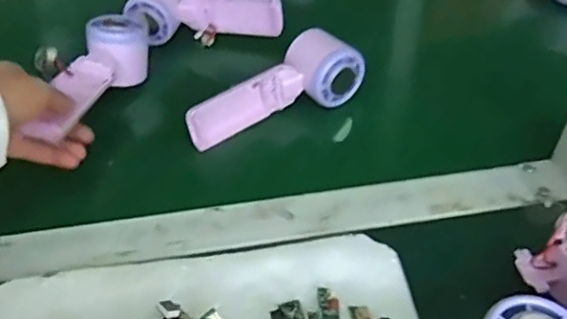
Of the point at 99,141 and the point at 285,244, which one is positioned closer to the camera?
the point at 285,244

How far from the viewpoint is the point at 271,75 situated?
0.486 m

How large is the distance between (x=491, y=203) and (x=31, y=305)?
0.335 metres

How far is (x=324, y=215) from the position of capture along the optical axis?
0.420 metres

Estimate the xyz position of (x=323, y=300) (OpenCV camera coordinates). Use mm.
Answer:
(25, 90, 353)

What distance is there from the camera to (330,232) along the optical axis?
409 mm

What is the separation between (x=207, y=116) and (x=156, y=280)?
0.154 metres

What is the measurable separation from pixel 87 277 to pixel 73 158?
11.0 centimetres

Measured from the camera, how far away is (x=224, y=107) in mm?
476

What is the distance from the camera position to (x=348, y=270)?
1.236 feet

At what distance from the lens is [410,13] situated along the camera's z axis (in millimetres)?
814

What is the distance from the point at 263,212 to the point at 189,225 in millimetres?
58

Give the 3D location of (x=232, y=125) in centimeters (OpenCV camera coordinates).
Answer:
(-4.5, -3.0, 49.2)

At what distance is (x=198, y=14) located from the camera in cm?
59.2

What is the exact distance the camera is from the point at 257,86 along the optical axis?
0.484 metres

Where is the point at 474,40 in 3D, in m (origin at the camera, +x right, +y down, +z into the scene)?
(0.281, -0.175, 0.813)

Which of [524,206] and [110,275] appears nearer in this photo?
[110,275]

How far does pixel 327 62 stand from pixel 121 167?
23.1 centimetres

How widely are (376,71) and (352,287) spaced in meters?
0.563

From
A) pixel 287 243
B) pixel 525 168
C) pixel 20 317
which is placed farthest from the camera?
pixel 525 168

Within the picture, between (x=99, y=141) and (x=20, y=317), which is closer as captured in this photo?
(x=20, y=317)

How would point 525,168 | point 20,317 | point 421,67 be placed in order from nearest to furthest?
point 20,317, point 525,168, point 421,67

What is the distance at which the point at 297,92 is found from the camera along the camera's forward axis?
507mm
